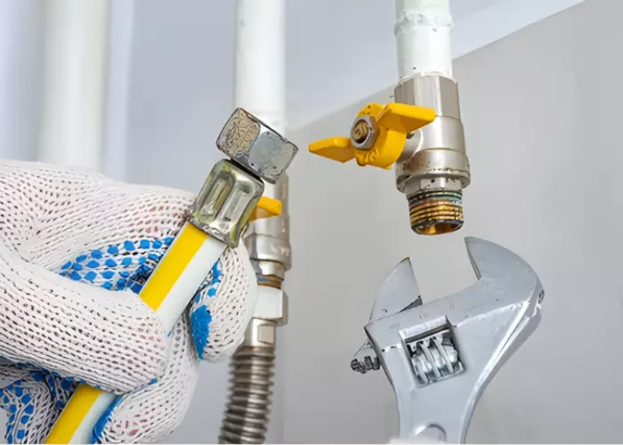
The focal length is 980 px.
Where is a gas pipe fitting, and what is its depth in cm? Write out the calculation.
Location: (433, 156)
Endpoints: (430, 74), (437, 232)
Span in pixels = √((437 - 430)² + (232 - 74)²) = 158 px
Actual span ≈ 6.4 cm
Depth = focal length · actual span / span in pixels = 980 · 6.4 / 158 = 39.7 cm
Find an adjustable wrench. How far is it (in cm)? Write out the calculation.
Location: (450, 339)
Endpoints: (397, 401), (520, 259)
Span in pixels = √((520 - 397)² + (401 - 259)²) = 188 px
Actual span ≈ 6.6 cm
Depth = focal length · actual span / span in pixels = 980 · 6.6 / 188 = 34.4 cm
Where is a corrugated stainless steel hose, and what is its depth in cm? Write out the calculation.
Location: (249, 396)
Endpoints: (240, 442), (257, 347)
Span in pixels = √((257 - 240)² + (442 - 347)²) = 97 px
Actual span ≈ 4.4 cm
Depth = focal length · actual span / span in pixels = 980 · 4.4 / 97 = 44.5 cm
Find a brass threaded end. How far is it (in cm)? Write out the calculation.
Location: (436, 212)
Endpoints: (409, 214), (462, 208)
Span in pixels = √((462 - 409)² + (214 - 208)²) = 53 px
Actual span ≈ 2.1 cm
Depth = focal length · actual span / span in pixels = 980 · 2.1 / 53 = 38.8 cm
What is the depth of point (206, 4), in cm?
55.6
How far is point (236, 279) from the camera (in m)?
0.314
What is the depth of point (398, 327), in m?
0.346
